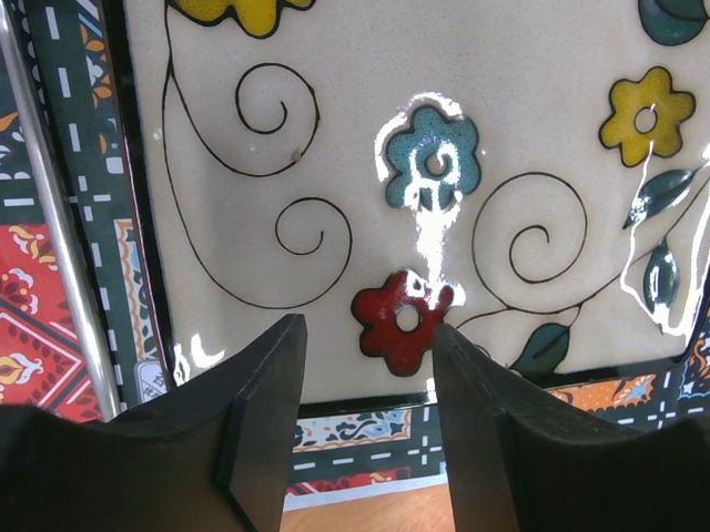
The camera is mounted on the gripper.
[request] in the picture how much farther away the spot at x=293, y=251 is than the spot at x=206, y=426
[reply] About 98 mm.
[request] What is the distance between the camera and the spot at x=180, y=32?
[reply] About 137 mm.
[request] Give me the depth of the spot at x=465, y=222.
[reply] About 171 mm.
